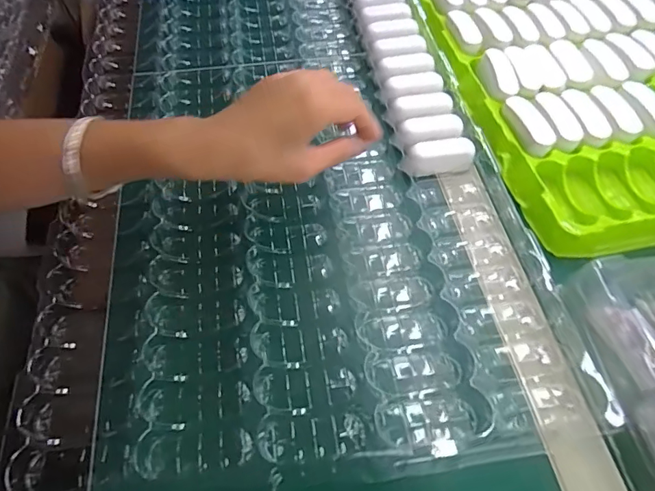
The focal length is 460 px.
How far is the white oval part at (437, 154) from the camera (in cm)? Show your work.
Edge pixels: (400, 162), (475, 153)
Physical size ~ 7.1 cm
Size in pixels = sqrt((475 - 400)**2 + (162 - 153)**2) = 76 px
Distance from the camera = focal length * physical size / size in pixels = 460 * 7.1 / 76 = 43.0 cm
